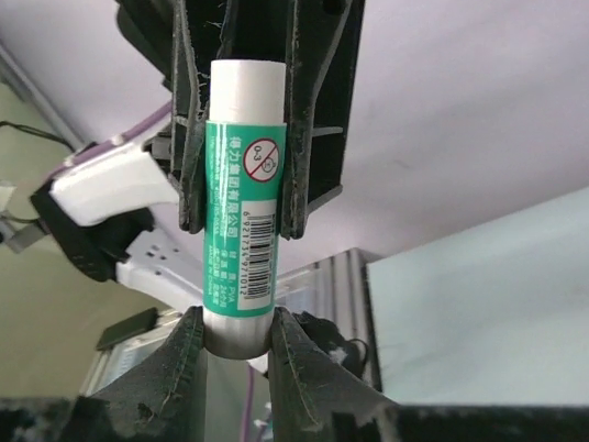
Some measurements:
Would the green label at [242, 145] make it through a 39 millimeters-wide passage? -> Yes
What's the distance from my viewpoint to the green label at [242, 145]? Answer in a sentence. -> From where the picture was taken, the green label at [242, 145] is about 106 millimeters away.
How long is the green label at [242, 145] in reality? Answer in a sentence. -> The longest side of the green label at [242, 145] is approximately 47 millimeters.
